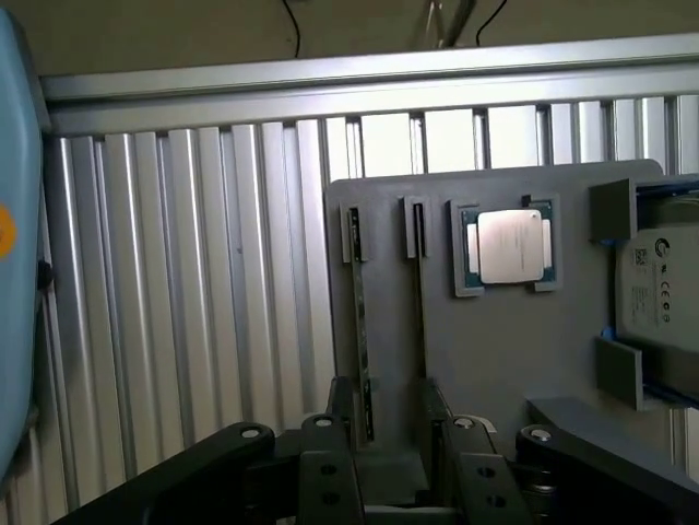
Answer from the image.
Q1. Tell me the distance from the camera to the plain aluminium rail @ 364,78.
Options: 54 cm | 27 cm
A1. 27 cm

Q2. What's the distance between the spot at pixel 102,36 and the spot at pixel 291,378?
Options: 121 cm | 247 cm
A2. 121 cm

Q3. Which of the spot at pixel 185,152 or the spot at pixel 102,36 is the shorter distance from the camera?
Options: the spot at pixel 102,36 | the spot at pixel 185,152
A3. the spot at pixel 185,152

